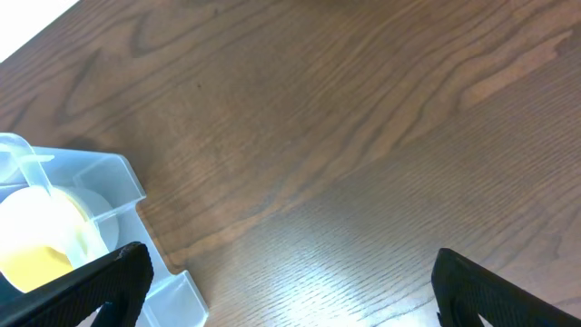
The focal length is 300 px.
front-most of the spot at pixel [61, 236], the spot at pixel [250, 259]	The spot at pixel [61, 236].
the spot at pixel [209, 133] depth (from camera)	344 mm.
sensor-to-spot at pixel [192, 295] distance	359 mm.
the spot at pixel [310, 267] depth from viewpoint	337 mm.
